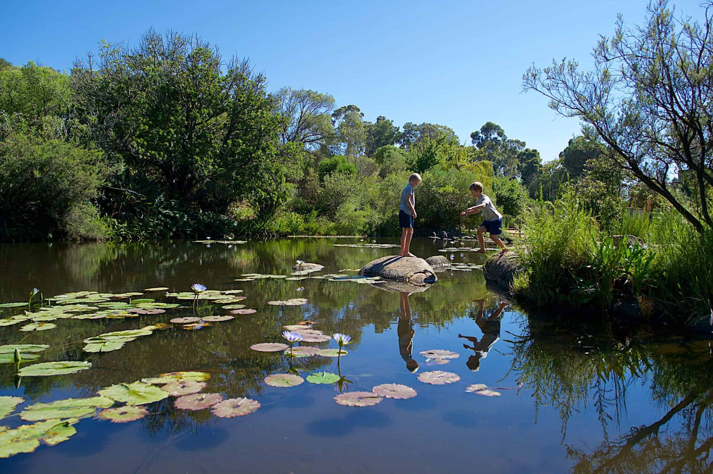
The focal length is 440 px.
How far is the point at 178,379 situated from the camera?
320cm

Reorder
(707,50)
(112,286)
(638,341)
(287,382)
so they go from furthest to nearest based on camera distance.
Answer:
(112,286) > (707,50) > (638,341) > (287,382)

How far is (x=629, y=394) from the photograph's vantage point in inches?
129

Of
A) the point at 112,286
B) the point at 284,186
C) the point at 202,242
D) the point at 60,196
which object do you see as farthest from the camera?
the point at 284,186

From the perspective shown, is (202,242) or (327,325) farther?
(202,242)

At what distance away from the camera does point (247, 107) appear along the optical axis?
1980 centimetres

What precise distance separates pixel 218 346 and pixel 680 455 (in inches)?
137

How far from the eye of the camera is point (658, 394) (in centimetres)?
325

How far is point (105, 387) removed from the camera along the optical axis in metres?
3.08

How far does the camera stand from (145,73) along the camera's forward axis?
751 inches

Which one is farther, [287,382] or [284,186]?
[284,186]

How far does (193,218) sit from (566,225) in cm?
1707

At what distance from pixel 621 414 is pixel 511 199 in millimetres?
23334

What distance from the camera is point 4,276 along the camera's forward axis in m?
7.55

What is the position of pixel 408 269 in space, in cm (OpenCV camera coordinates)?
(101, 64, 853)

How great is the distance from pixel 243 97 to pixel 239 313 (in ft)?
53.4

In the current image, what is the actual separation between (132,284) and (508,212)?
856 inches

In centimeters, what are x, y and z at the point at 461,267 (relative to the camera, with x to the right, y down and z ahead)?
(256, 75, 1073)

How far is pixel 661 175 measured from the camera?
6.43m

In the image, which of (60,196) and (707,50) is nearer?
(707,50)

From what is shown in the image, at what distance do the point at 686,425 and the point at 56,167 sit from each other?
16387 millimetres

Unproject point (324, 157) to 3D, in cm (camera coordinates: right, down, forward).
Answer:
(-295, -729, 4025)

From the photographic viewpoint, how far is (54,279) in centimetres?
749
